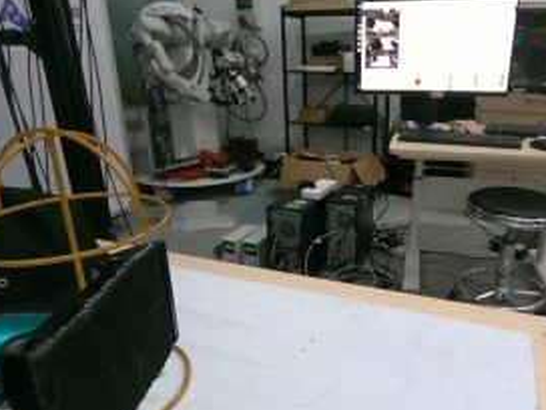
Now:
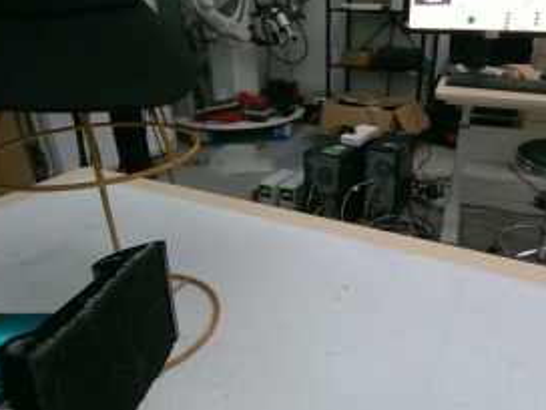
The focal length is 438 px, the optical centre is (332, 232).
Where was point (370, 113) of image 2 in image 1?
[329, 167]
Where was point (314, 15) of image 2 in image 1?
[271, 76]
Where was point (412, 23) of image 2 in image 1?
[364, 84]
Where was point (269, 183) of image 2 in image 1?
[232, 239]
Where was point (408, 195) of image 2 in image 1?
[369, 245]
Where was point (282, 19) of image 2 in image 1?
[240, 80]
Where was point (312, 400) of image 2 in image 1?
out of view
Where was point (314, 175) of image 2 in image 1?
[276, 229]
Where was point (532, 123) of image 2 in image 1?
[481, 173]
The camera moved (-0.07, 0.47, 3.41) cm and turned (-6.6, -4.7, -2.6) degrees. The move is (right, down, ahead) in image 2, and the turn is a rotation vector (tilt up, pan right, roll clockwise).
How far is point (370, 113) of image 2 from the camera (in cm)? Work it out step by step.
Same point in image 1: (329, 167)
Lens distortion: small
Corrected for the turn = (329, 167) rotated by (6.6, 4.7, 2.6) degrees = (370, 115)
Parallax in y = 115 - 113 = 2 px, too small to triangulate
Depth ≈ 271.6 cm
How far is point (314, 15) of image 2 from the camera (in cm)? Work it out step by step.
Same point in image 1: (271, 76)
Lens distortion: small
Corrected for the turn = (271, 76) rotated by (6.6, 4.7, 2.6) degrees = (314, 16)
Parallax in y = 16 - 15 = 1 px, too small to triangulate
Depth ≈ 331.6 cm
